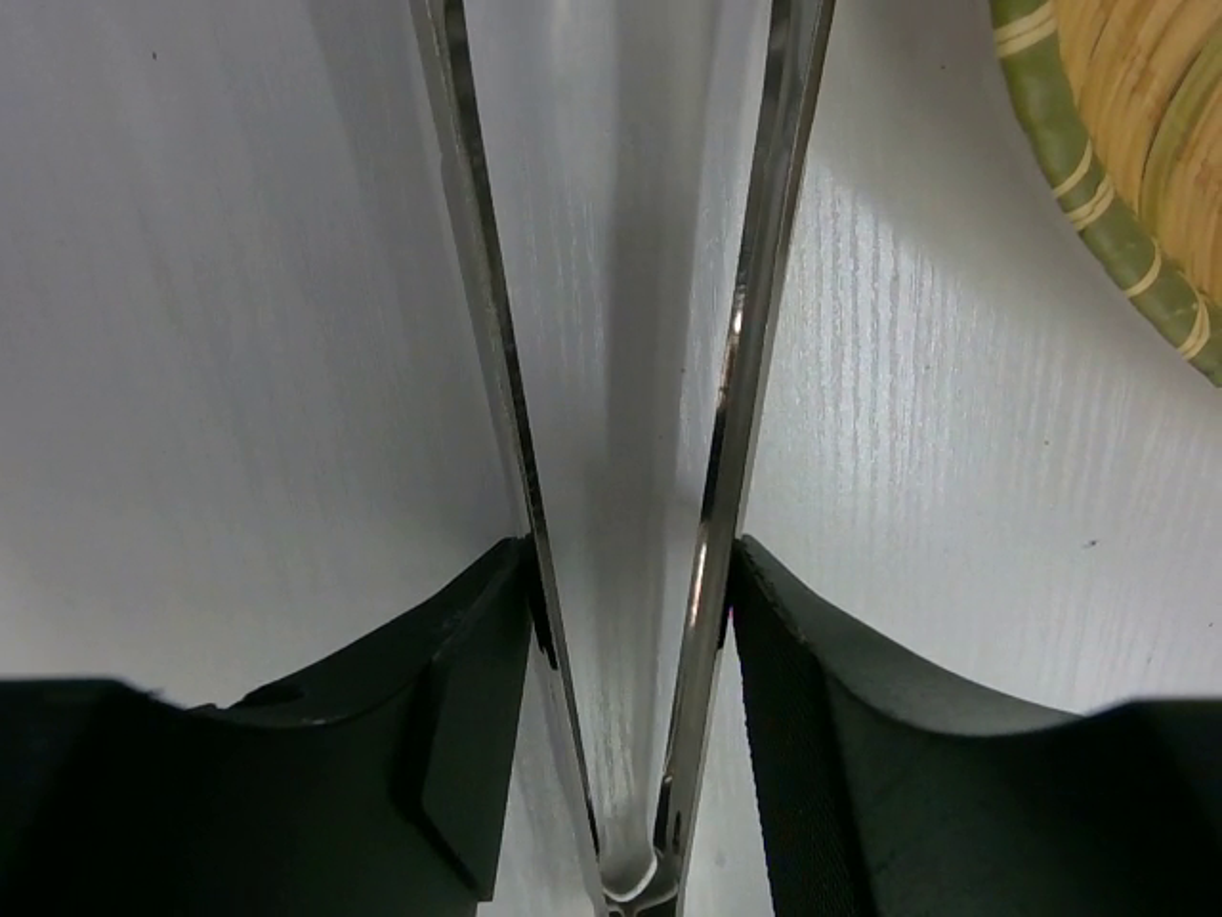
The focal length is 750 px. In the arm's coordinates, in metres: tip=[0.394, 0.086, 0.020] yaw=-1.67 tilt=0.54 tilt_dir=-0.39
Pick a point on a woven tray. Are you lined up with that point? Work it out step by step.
Woven tray: at (1114, 81)
Spot straight below the gripper: (622, 545)
Offset right in the image ~ 0.075 m
Offset up in the image ~ 0.084 m
Image right, in the arm's axes = (cos(yaw), sin(yaw)) = (cos(-1.67), sin(-1.67)) = (-0.099, -0.995)
Image up, in the arm's axes = (-sin(yaw), cos(yaw)) = (0.995, -0.099)
Move = offset right * image right + offset up * image up = 0.075 * (-0.099, -0.995) + 0.084 * (0.995, -0.099) = (0.076, -0.083) m
Target = tip + move = (0.394, 0.086) + (0.076, -0.083) = (0.470, 0.003) m
Distance to move = sqrt(0.076**2 + (-0.083)**2) = 0.113 m
Lined up (within 0.02 m)? 0.113 >= 0.02, so no
